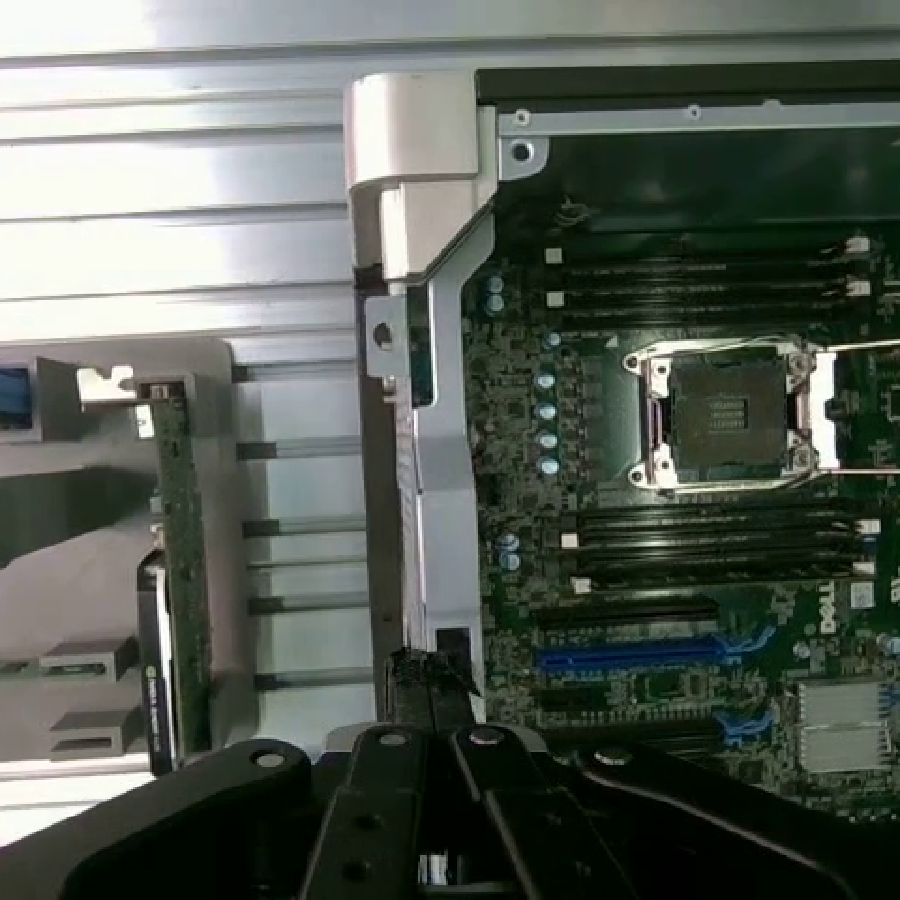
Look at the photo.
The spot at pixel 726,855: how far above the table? ~291 mm
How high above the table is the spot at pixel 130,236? ~0 mm
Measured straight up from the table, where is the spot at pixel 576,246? ~20 mm
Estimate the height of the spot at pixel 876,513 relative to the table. ~20 mm
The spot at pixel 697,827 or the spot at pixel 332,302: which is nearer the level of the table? the spot at pixel 332,302
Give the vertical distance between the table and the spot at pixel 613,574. ~18 mm
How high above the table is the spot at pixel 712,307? ~16 mm
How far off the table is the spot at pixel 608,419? ~16 mm
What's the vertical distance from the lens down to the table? ~375 mm
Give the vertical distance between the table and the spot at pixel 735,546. ~17 mm
